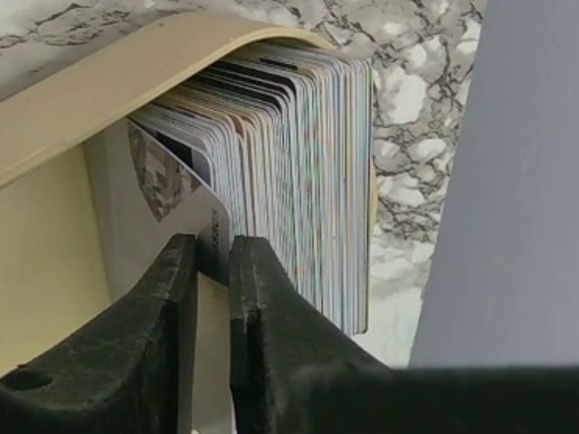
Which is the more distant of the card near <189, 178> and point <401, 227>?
Point <401, 227>
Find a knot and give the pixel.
I can't tell, because I don't see any knot.
